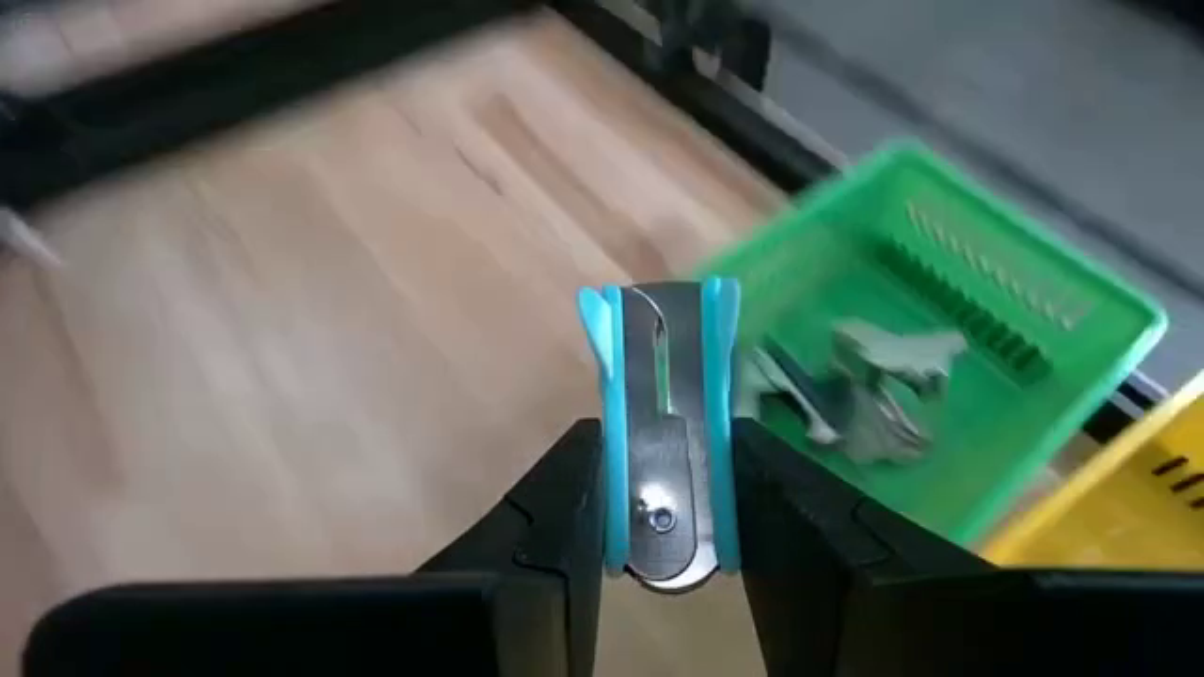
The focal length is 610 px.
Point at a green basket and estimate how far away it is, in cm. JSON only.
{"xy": [896, 251], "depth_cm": 27.3}
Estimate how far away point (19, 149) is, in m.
0.306
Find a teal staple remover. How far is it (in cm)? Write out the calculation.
Location: (663, 322)
Endpoints: (657, 282), (684, 591)
Apparent size = √((684 − 657)² + (591 − 282)²) = 310 px
Real size ≈ 5.3 cm
Depth = focal length × real size ÷ apparent size = 610 × 5.3 ÷ 310 = 10.4 cm
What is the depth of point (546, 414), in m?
0.246
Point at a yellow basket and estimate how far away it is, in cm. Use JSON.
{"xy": [1118, 519], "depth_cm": 22.0}
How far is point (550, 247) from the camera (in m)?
0.295
